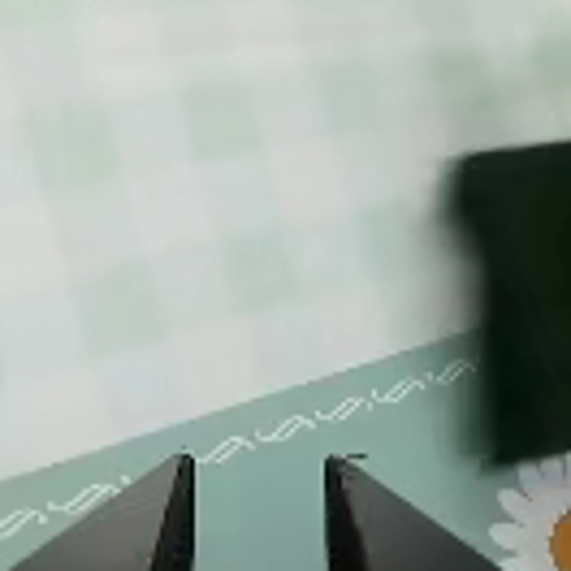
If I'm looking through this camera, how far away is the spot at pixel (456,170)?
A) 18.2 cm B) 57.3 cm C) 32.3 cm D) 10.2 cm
B
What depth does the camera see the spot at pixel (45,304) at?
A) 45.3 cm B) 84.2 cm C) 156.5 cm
A
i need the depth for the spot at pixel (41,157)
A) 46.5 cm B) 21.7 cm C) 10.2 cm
A
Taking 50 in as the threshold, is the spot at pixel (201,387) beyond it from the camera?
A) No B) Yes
A
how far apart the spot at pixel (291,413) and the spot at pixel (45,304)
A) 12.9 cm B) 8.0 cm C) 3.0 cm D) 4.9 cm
A
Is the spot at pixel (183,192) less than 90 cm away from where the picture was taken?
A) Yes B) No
A
